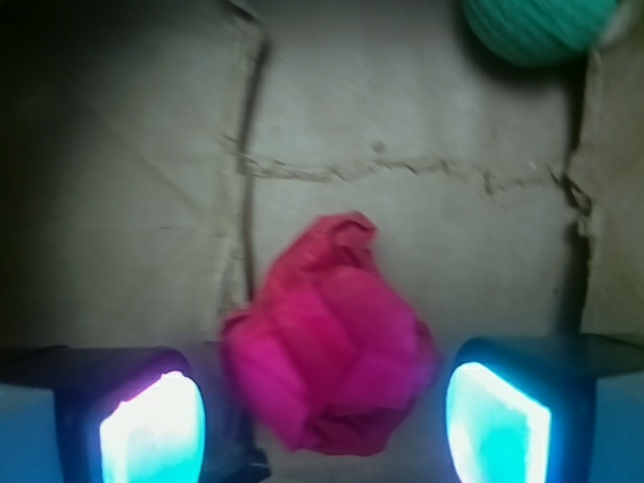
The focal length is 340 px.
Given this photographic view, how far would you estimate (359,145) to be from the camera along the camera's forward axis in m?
0.107

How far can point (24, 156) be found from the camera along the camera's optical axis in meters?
0.105

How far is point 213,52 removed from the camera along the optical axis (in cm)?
10.0

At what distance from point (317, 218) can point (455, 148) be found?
4.8cm

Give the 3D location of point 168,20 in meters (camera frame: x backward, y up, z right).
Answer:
(-0.100, 0.068, -0.047)

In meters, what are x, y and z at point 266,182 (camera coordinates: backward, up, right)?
(-0.106, 0.018, -0.017)

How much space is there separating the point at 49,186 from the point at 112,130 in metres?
0.029

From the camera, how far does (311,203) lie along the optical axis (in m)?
0.107

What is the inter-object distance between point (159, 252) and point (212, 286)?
2.0 centimetres

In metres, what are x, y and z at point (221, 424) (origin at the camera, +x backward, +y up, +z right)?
(-0.105, -0.058, -0.032)

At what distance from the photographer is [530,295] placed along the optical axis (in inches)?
4.31

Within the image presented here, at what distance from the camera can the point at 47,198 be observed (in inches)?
4.16

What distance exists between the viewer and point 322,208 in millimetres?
107

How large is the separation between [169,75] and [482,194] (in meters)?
0.104

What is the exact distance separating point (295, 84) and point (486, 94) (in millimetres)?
59

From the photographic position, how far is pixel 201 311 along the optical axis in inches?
4.13

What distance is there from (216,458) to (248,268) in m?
0.063

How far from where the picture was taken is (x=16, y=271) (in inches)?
4.19
